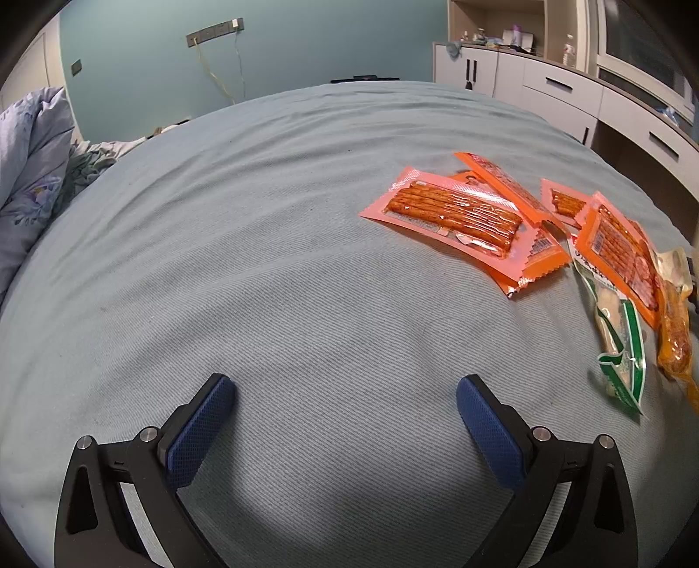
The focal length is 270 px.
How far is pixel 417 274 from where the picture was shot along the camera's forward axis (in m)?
0.13

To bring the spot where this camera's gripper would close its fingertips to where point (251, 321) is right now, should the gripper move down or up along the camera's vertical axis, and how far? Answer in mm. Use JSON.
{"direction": "up", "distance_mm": 24}

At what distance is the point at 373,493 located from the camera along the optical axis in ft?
0.24

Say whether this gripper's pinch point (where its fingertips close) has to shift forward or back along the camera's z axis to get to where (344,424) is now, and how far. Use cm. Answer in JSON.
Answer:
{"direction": "back", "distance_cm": 4.1}

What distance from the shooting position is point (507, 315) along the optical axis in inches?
4.42

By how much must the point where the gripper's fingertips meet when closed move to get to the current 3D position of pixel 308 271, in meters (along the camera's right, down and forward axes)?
(-0.019, -0.048, 0.004)

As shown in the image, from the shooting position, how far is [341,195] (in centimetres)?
17.7

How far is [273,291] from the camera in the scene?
0.13 meters

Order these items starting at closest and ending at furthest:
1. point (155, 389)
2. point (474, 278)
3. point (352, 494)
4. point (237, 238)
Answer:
1. point (352, 494)
2. point (155, 389)
3. point (474, 278)
4. point (237, 238)

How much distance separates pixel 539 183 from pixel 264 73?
1577 mm

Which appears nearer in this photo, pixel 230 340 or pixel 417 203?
pixel 230 340

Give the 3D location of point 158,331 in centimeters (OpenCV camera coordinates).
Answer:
(-9.8, 1.8, 11.6)

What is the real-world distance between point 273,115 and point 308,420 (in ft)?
1.53

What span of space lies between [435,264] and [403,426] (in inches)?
3.25

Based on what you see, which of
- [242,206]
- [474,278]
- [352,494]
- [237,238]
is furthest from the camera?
[242,206]

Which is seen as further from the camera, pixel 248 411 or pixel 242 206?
pixel 242 206

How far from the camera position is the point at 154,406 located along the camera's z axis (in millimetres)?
92

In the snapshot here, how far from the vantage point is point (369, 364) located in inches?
4.07

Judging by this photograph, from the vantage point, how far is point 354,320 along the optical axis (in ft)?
0.38

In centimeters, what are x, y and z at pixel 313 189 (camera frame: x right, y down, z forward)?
(-2.4, -7.8, 18.5)

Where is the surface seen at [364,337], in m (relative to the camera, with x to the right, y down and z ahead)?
(0.008, 0.017, 0.110)

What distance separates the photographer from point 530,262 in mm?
121

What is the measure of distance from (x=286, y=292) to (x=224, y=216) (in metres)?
0.09

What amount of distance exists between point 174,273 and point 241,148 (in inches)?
7.99

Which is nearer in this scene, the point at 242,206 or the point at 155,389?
the point at 155,389

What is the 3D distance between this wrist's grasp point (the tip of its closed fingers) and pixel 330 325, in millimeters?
28

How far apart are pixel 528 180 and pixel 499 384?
210 millimetres
